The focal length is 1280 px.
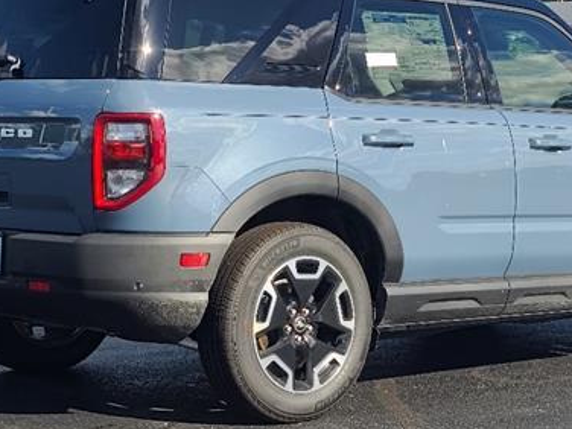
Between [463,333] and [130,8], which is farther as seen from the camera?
[463,333]

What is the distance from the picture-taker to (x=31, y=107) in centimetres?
517

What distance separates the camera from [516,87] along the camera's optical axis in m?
6.12

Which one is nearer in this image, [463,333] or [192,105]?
[192,105]

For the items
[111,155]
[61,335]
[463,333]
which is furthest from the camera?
[463,333]

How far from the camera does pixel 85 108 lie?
4.97m

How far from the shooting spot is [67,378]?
6.43 m

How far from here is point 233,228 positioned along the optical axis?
5.10 meters

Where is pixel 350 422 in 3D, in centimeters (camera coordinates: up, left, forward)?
(-90, -28, 550)

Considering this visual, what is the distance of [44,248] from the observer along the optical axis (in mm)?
5041

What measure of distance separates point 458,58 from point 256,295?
1.60 meters

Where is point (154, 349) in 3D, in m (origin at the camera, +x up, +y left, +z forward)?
(-0.75, 0.73, 7.17)

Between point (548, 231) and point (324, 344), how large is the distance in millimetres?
1347

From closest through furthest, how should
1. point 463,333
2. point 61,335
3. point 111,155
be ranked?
point 111,155 < point 61,335 < point 463,333

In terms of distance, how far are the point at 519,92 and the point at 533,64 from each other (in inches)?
7.8

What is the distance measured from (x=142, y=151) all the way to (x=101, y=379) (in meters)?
1.88

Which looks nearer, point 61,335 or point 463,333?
point 61,335

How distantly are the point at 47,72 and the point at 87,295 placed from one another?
3.22 ft

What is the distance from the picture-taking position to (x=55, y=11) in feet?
17.7

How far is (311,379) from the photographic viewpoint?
541cm

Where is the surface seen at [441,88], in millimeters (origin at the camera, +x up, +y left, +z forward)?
(577, -716, 5846)

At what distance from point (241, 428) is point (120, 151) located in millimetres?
1304

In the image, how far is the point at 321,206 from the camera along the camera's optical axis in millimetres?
5557
